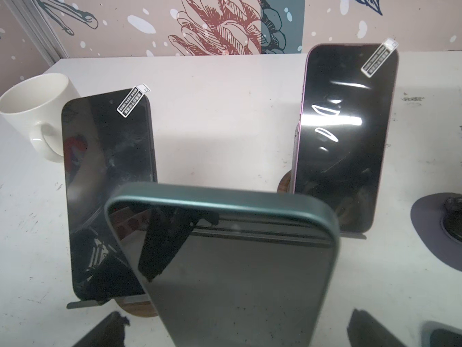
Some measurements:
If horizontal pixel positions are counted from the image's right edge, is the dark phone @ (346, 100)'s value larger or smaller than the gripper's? smaller
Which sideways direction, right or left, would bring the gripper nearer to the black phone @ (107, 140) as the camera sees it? left
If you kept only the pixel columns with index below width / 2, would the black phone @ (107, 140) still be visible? yes
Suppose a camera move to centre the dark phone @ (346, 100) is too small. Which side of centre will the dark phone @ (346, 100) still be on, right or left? right
